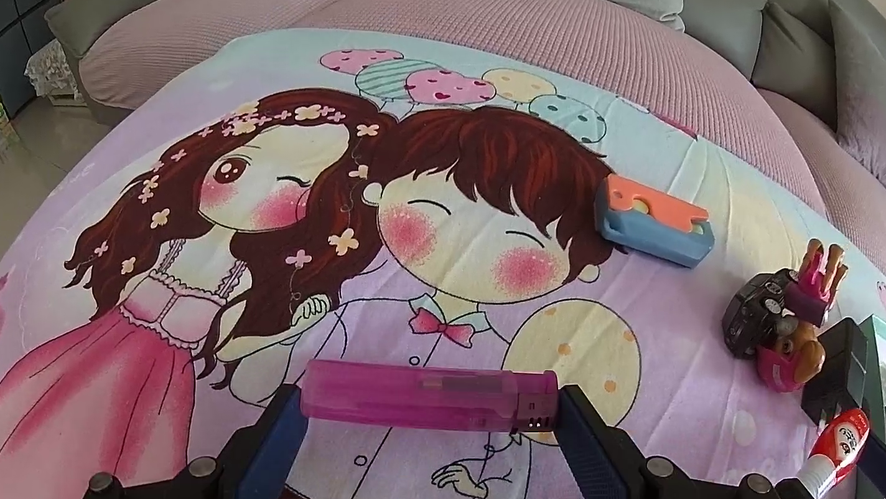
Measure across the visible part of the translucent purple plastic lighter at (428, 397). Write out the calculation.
Physical span ≈ 1.8 cm
Edges: (427, 428), (430, 368)
Span in pixels = sqrt((430 - 427)^2 + (428 - 368)^2) = 60 px
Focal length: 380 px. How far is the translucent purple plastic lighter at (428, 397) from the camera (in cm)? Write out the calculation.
Depth = focal length * physical span / span in pixels = 380 * 1.8 / 60 = 11.4 cm
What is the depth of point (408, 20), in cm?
35.2
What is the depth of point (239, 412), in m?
0.125
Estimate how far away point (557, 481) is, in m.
0.120
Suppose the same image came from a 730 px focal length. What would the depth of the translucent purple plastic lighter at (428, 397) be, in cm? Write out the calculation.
Depth = focal length * physical span / span in pixels = 730 * 1.8 / 60 = 21.9 cm
